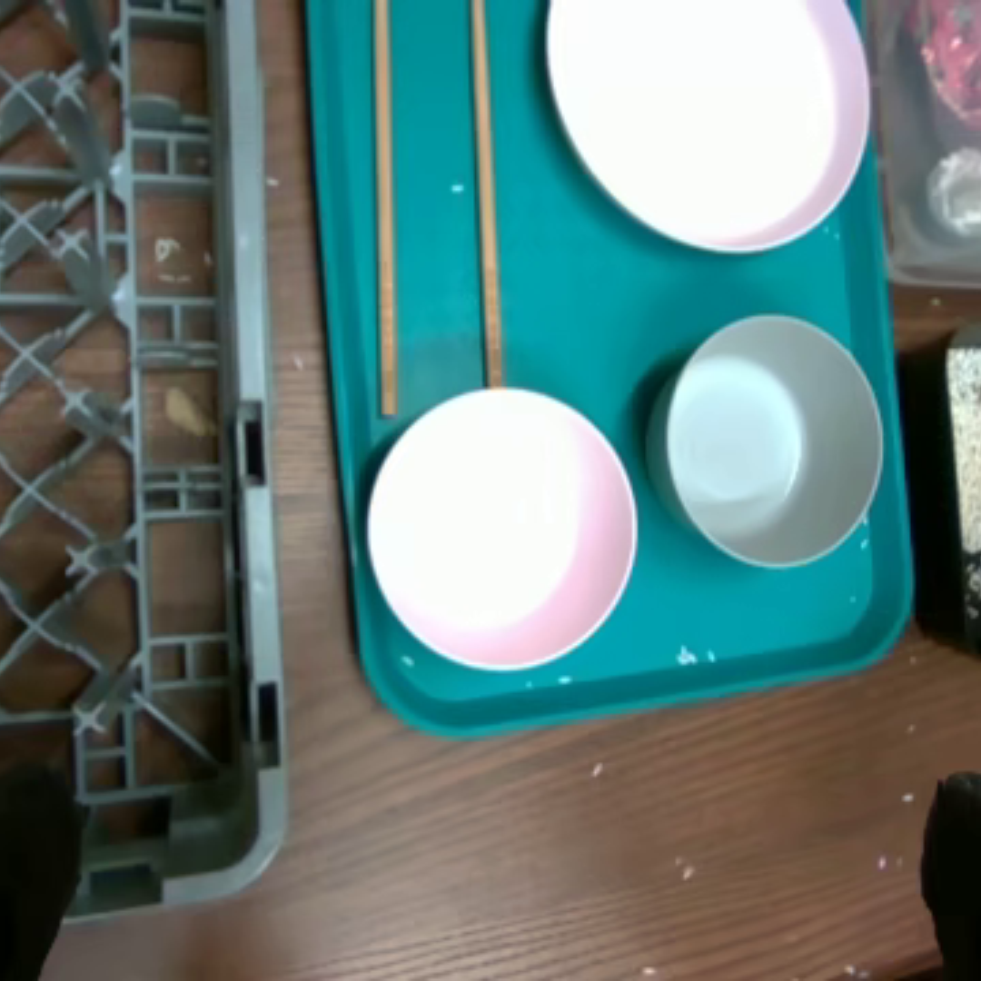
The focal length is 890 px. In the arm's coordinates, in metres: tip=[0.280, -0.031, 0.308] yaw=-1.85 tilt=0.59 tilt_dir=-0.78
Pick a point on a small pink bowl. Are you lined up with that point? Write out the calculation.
Small pink bowl: pixel (505, 500)
Spot straight below the gripper: (283, 598)
Offset right in the image ≈ 0.097 m
Offset up in the image ≈ 0.047 m
Image right, in the arm's axes = (cos(yaw), sin(yaw)) = (cos(-1.85), sin(-1.85)) = (-0.276, -0.961)
Image up, in the arm's axes = (-sin(yaw), cos(yaw)) = (0.961, -0.276)
Move = offset right × image right + offset up × image up = 0.097 × (-0.276, -0.961) + 0.047 × (0.961, -0.276) = (0.018, -0.106) m
Goal = tip + move = (0.280, -0.031) + (0.018, -0.106) = (0.298, -0.137) m
Distance to move = √(0.018² + (-0.106)²) = 0.108 m
Lined up (within 0.02 m)? 0.108 ≥ 0.02, so no
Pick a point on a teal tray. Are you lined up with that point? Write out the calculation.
Teal tray: pixel (723, 628)
Spot straight below the gripper: (283, 598)
Offset right in the image ≈ 0.223 m
Offset up in the image ≈ -0.017 m
Image right, in the arm's axes = (cos(yaw), sin(yaw)) = (cos(-1.85), sin(-1.85)) = (-0.276, -0.961)
Image up, in the arm's axes = (-sin(yaw), cos(yaw)) = (0.961, -0.276)
Move = offset right × image right + offset up × image up = 0.223 × (-0.276, -0.961) + (-0.017) × (0.961, -0.276) = (-0.078, -0.210) m
Goal = tip + move = (0.280, -0.031) + (-0.078, -0.210) = (0.202, -0.241) m
Distance to move = √((-0.078)² + (-0.210)²) = 0.224 m
Lined up (within 0.02 m)? 0.224 ≥ 0.02, so no
